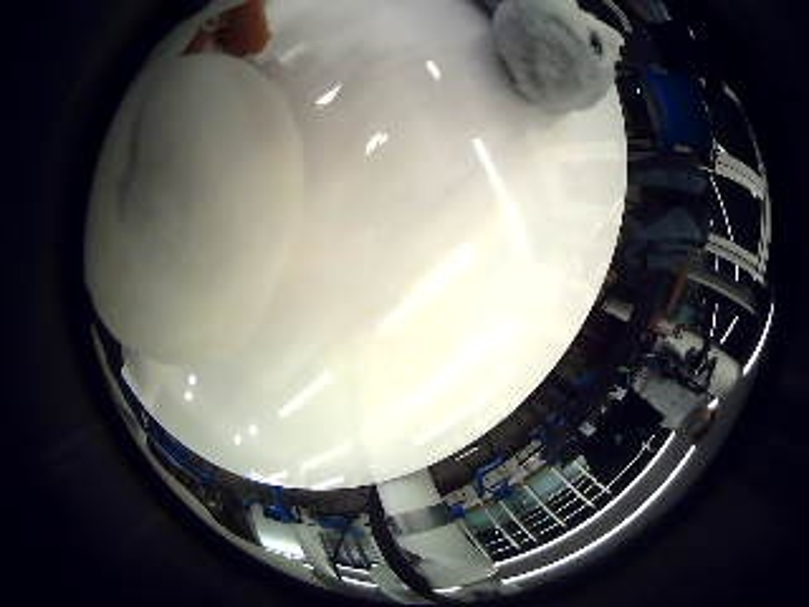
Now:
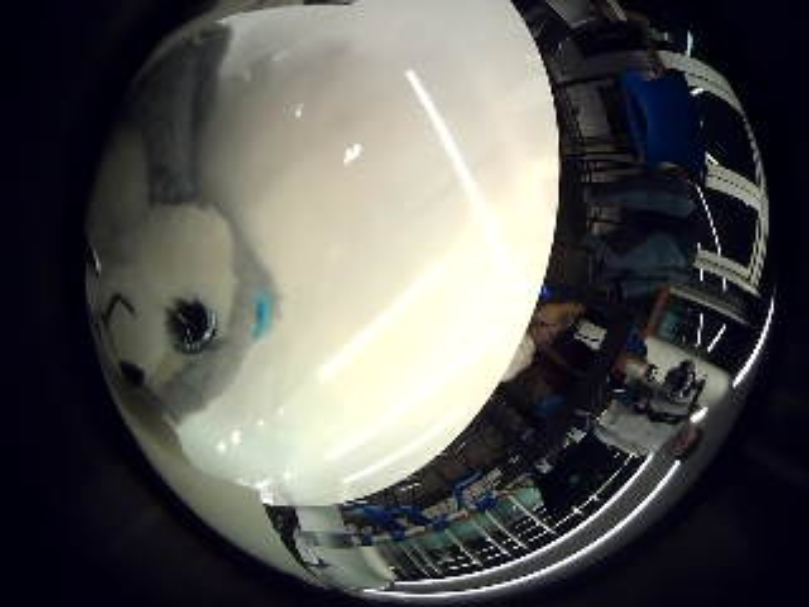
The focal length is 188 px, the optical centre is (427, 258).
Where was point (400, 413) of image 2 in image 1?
[584, 256]
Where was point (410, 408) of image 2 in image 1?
[588, 253]
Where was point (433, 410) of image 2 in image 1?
[592, 266]
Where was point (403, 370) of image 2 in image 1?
[593, 207]
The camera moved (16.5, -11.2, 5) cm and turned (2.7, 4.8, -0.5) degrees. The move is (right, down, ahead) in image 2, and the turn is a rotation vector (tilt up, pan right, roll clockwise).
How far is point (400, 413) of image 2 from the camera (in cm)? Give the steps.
Same point in image 1: (584, 256)
Lens distortion: too large to triangulate
Estimated depth ≈ 11.8 cm
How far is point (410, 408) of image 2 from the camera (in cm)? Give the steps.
Same point in image 1: (588, 253)
Lens distortion: too large to triangulate
Estimated depth ≈ 12.1 cm
